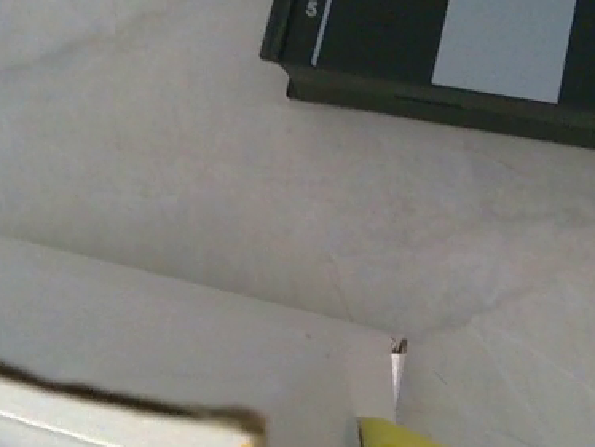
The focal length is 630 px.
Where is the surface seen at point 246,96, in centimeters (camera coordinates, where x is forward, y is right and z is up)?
(25.9, -2.1, 5.2)

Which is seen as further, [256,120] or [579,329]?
[256,120]

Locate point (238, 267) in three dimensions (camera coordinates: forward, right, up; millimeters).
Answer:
(249, -23, -17)

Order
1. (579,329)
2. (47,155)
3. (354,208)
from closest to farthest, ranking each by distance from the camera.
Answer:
(579,329), (354,208), (47,155)

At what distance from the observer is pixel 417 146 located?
24.0cm

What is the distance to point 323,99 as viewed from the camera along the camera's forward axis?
0.800 ft

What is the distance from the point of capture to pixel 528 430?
21.7 centimetres

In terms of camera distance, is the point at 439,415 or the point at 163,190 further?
the point at 163,190

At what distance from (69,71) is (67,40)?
0.01 meters

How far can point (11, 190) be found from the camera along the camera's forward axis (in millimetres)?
277

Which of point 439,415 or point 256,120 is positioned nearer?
point 439,415

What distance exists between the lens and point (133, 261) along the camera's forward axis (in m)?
0.26

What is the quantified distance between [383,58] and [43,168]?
6.17 inches

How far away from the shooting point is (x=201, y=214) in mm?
256

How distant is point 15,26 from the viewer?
289 mm

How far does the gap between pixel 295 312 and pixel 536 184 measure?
0.336 feet

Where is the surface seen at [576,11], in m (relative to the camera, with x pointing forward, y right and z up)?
(0.194, 0.089, 0.068)

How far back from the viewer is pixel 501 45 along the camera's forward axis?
19.7 centimetres

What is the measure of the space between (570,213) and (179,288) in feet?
0.50

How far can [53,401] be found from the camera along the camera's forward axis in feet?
0.80

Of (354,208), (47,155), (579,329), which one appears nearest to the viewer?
(579,329)

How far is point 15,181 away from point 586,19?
0.769 feet

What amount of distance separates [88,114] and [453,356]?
181 millimetres
